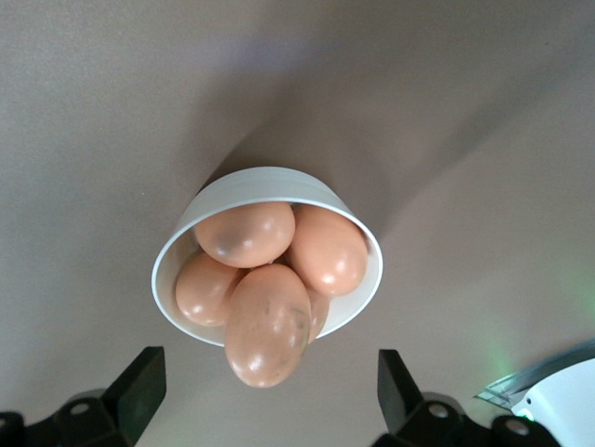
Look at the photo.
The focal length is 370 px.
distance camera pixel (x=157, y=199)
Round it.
20 cm
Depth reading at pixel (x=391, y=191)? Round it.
22 cm
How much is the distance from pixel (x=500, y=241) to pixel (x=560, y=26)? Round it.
15 cm
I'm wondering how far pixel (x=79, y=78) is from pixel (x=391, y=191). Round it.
17 cm
